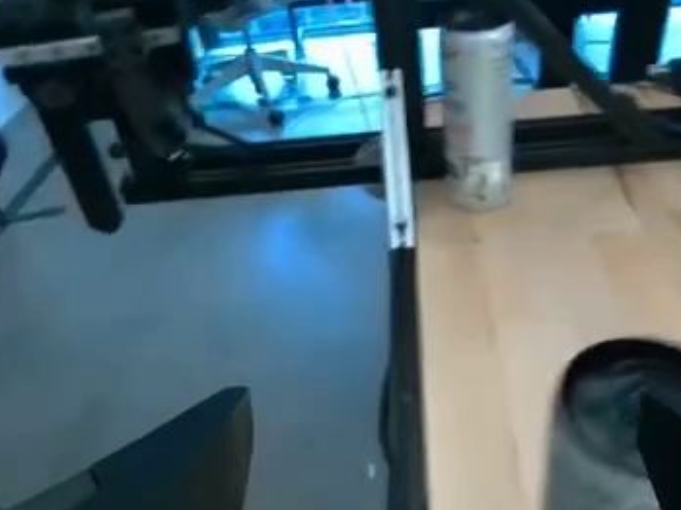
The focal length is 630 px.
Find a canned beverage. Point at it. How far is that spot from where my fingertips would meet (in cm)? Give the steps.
Where the fingertips would meet: at (464, 412), depth ≈ 10.9 cm
Canned beverage: at (479, 102), depth ≈ 49.1 cm
Ahead = object depth − fingertip depth = 49.1 − 10.9 = 38.2 cm
Right of the fingertips ≈ 4.9 cm
Down from the fingertips ≈ -17.7 cm
Straight-line distance = √(ahead² + right² + down²) = √(38.2² + 4.9² + (-17.7)²) = 42.4 cm
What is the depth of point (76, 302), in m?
1.967
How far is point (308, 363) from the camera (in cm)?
167.6
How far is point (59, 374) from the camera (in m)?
1.715
